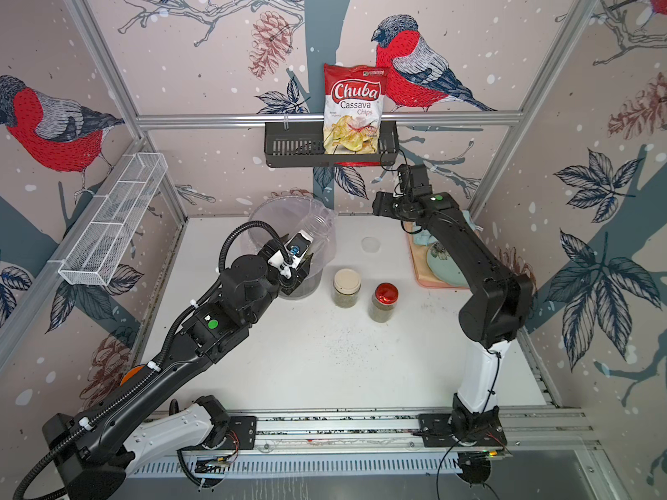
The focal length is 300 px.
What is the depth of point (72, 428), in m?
0.394
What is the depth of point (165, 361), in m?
0.443
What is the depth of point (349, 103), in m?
0.867
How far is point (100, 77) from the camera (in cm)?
82.5
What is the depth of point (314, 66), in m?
0.874
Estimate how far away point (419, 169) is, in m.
0.696
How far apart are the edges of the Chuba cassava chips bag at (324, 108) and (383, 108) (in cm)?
16.9
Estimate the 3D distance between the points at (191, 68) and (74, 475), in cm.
92.0
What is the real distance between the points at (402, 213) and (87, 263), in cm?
76.1
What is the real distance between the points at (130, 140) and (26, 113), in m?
0.351
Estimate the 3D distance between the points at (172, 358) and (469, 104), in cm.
105.2
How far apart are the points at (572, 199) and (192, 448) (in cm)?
114.5
